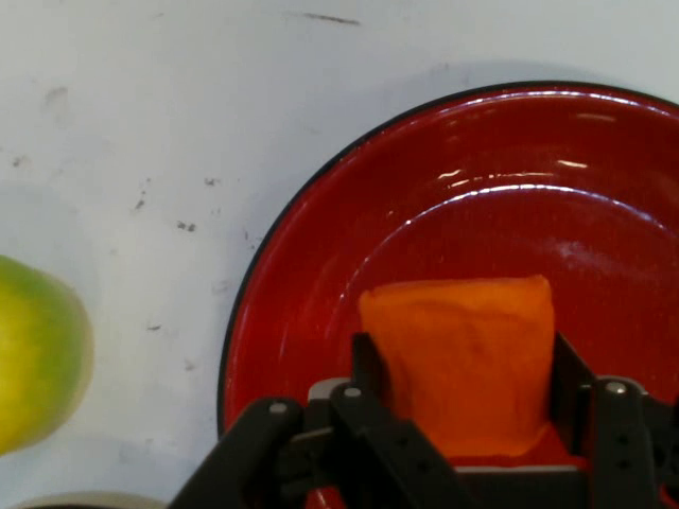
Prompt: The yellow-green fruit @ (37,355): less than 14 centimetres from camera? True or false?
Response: false

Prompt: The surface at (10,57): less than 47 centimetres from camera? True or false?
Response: true

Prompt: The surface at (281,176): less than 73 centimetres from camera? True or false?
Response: true

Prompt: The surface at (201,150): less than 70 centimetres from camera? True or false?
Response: true

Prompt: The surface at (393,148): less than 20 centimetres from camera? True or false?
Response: false

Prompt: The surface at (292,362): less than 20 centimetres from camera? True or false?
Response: false

